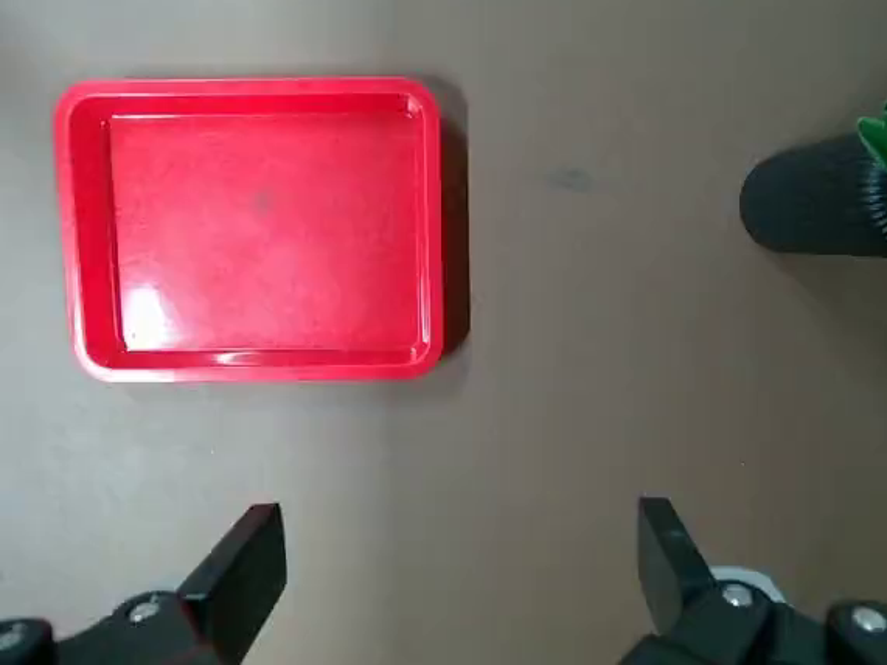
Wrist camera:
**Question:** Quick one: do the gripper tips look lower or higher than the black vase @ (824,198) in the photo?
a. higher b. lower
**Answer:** b

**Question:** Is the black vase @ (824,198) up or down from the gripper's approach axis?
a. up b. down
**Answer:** a

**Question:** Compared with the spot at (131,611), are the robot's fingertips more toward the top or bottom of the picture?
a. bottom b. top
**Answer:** b

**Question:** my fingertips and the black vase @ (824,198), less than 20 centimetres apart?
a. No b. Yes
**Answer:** a

